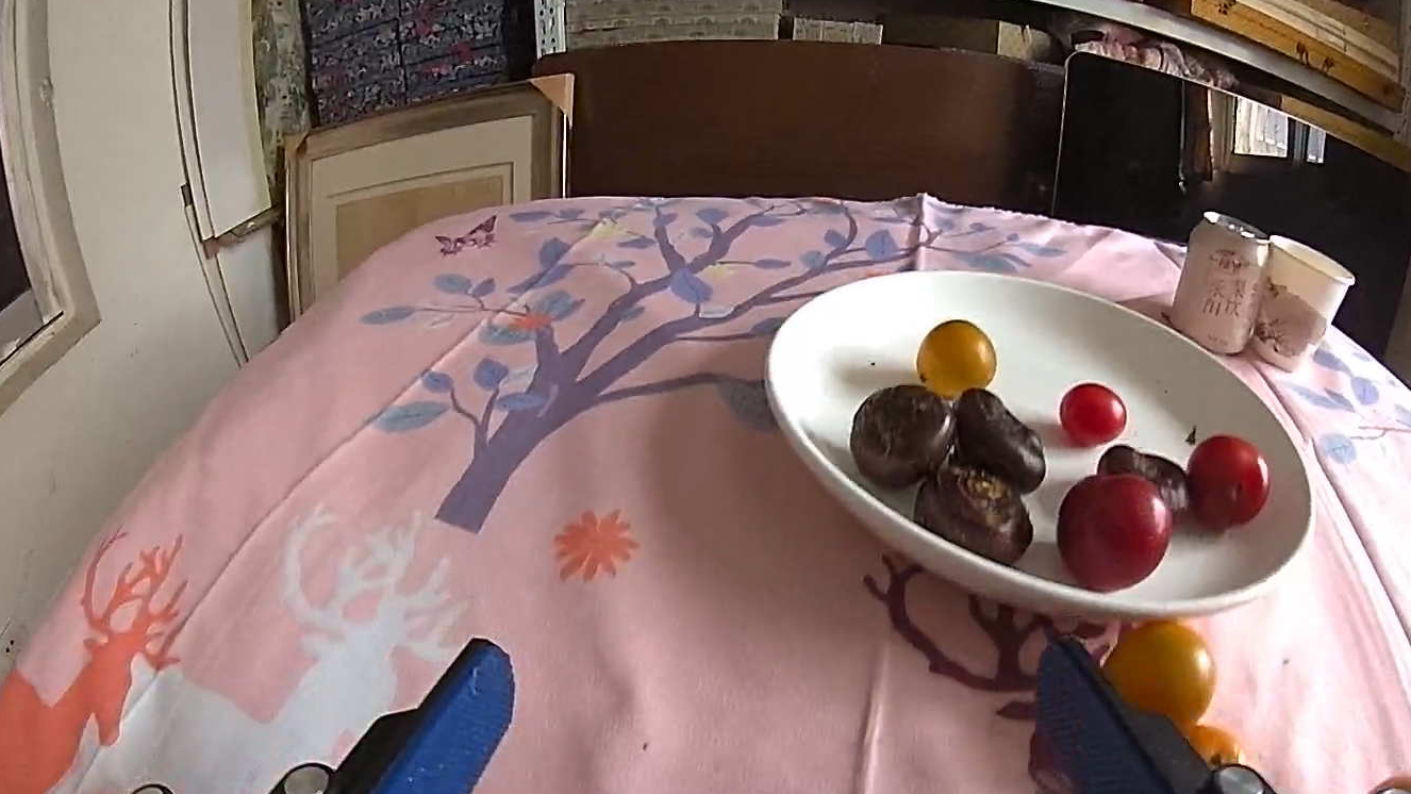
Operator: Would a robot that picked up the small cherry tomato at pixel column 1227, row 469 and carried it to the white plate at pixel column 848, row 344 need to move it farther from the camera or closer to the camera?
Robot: farther
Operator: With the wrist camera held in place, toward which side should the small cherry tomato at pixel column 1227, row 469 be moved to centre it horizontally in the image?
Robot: left
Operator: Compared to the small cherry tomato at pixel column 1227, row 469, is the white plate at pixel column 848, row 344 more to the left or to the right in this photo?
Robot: left
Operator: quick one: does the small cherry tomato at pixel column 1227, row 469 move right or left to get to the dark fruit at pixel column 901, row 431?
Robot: left
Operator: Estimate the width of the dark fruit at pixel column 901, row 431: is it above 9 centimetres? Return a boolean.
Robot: false
